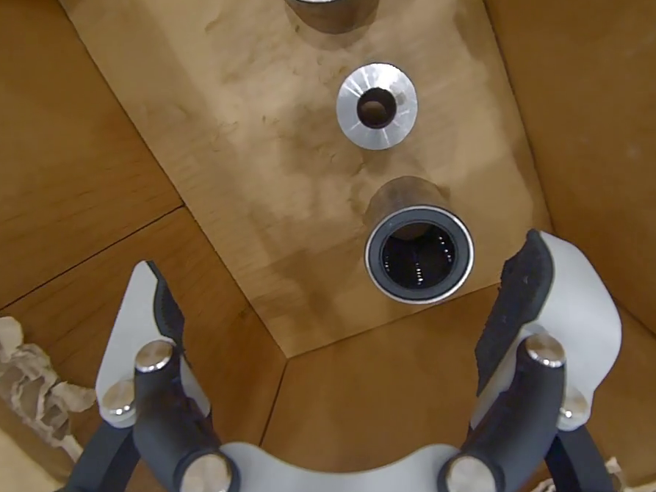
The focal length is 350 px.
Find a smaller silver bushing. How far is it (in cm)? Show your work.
Pixel: (377, 106)
Opposite edges: (377, 63), (377, 150)
Size in the image = 150 - 63 = 87 px
Physical size ≈ 3.8 cm
Distance = focal length · physical size / size in the image = 350 · 3.8 / 87 = 15.3 cm
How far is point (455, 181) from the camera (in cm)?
21.9
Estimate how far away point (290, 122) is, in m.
0.21
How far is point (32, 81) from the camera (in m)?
0.16
